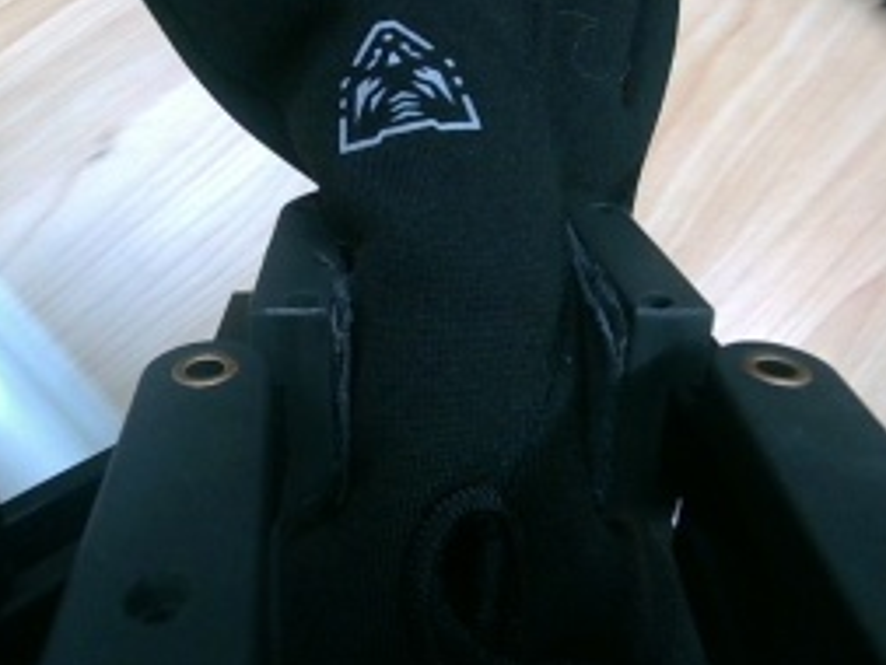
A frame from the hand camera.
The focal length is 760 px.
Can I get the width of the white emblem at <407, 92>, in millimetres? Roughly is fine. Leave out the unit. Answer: 16
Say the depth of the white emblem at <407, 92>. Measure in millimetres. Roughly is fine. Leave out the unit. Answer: 100
